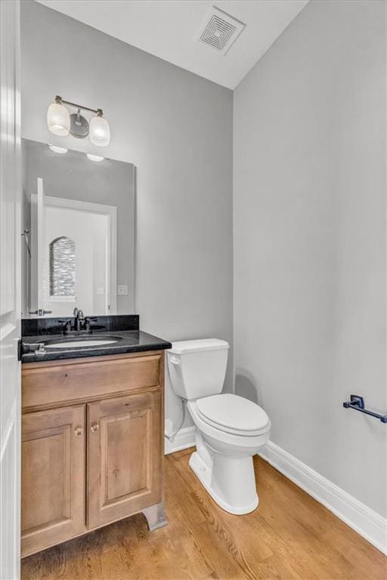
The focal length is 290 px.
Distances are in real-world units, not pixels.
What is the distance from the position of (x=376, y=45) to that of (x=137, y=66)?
1387 millimetres

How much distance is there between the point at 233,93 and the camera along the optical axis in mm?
2301

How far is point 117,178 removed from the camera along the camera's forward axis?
1843mm

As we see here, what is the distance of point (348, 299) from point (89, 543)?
5.39 ft

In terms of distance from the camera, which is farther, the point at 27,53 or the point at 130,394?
the point at 27,53

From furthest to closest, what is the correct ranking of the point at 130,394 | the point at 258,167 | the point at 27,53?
the point at 258,167 → the point at 27,53 → the point at 130,394

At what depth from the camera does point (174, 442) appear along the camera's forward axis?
2.04m

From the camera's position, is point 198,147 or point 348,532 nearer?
point 348,532

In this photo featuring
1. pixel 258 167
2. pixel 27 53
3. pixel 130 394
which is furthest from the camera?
pixel 258 167

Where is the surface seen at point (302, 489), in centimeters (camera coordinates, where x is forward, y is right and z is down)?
(166, 61, 113)

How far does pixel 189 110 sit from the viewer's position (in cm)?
211

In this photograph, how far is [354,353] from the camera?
1.43 m

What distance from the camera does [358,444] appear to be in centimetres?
140

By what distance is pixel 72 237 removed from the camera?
1.74 m

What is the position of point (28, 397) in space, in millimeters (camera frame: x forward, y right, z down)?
(1119, -628, 409)

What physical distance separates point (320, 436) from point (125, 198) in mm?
1791

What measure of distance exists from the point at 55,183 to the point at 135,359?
1.12 meters

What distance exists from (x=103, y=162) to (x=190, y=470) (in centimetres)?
197

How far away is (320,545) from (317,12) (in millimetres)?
2683

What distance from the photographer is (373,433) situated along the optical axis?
1.34 meters

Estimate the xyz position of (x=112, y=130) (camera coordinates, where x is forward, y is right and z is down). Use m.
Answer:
(1.84, -0.51, -1.00)

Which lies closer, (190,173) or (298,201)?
(298,201)

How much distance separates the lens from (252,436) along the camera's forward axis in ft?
4.70
